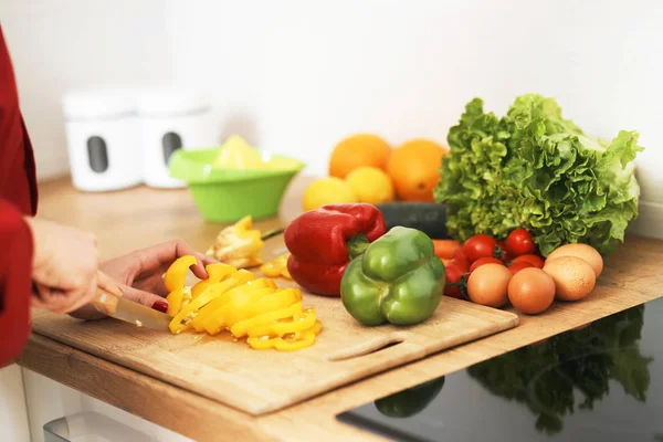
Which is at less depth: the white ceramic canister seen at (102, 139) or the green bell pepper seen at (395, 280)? It's the green bell pepper.
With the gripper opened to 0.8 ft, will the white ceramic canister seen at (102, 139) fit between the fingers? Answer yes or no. yes
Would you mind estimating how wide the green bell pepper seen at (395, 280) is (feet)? Probably around 0.3 ft.
